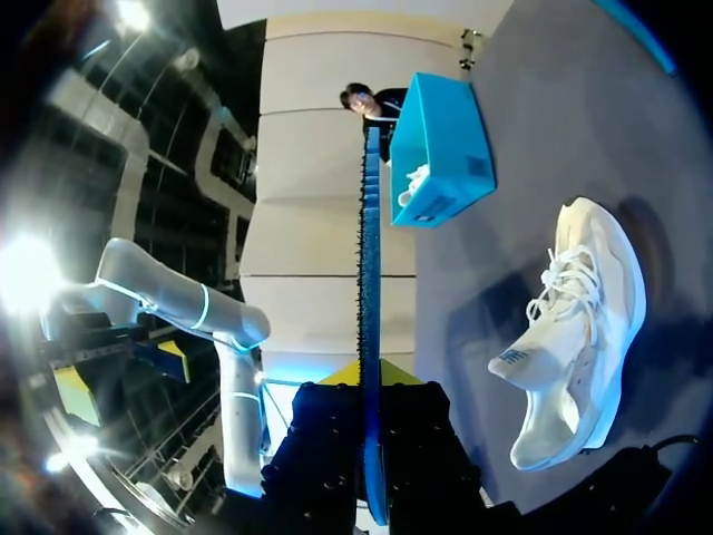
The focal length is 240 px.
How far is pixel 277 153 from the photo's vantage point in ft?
5.662

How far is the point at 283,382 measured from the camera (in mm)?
1830

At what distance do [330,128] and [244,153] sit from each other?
4.451 metres

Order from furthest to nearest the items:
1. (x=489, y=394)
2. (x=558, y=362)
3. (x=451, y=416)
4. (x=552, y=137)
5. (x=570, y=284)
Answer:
(x=451, y=416), (x=489, y=394), (x=552, y=137), (x=570, y=284), (x=558, y=362)

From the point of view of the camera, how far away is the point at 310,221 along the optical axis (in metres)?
1.806

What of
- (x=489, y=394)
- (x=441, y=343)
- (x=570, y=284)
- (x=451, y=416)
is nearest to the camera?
(x=570, y=284)

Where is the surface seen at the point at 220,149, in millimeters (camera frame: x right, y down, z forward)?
(-3361, -2753, 3864)

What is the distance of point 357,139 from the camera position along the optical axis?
1.734 m

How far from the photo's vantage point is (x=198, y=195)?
369.0cm

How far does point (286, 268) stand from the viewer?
1.655m

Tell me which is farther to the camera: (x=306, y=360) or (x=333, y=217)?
(x=306, y=360)

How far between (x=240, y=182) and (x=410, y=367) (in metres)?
5.576

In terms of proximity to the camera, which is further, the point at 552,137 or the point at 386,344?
the point at 386,344

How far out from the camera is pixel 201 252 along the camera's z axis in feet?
13.544

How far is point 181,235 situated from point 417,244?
4720 mm

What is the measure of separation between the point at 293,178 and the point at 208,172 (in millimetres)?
3650

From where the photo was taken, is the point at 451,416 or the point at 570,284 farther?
the point at 451,416

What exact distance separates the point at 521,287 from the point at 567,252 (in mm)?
178

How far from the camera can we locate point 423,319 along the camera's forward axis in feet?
2.812

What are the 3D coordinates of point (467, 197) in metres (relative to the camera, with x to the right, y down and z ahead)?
(0.204, -0.163, 0.453)

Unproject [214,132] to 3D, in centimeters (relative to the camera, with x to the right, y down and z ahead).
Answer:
(-334.1, -301.8, 346.6)

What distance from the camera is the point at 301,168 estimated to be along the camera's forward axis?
5.896 ft

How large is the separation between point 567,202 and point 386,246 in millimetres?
1557
